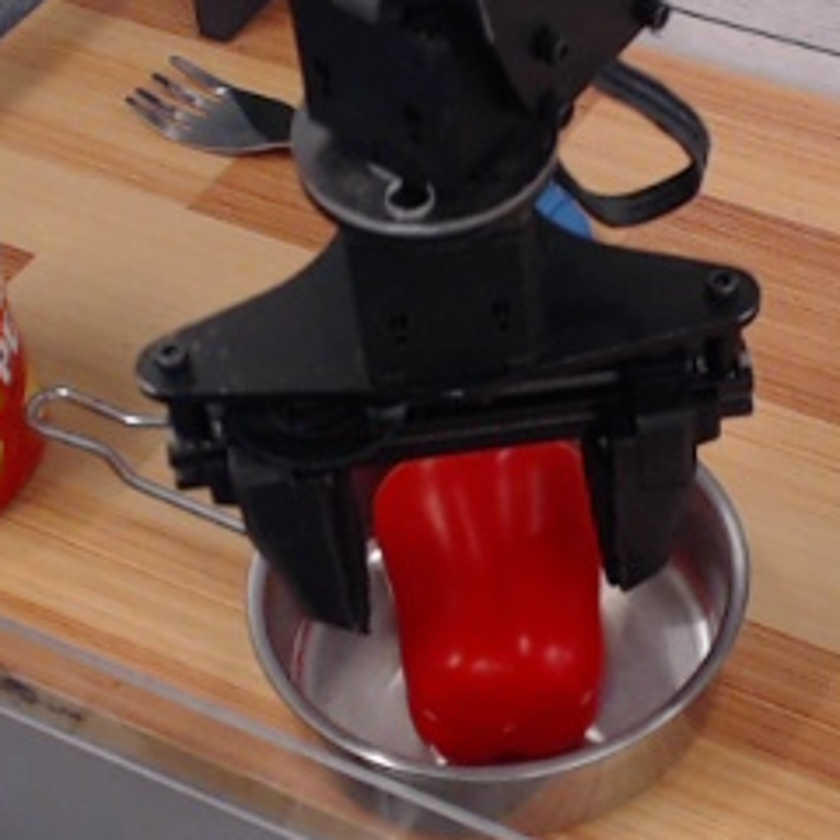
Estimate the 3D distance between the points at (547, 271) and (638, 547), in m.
0.057
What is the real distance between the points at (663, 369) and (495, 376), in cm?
3.2
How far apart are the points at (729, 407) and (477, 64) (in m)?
0.100
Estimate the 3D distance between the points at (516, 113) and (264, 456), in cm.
8.4
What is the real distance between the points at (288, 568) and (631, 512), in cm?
6.1
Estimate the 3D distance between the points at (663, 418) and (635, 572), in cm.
4.5
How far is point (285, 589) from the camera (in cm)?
37.9
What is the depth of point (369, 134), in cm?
30.7
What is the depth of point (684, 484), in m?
0.373
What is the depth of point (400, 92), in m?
0.296
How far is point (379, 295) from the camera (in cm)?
32.8
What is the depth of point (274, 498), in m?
0.357
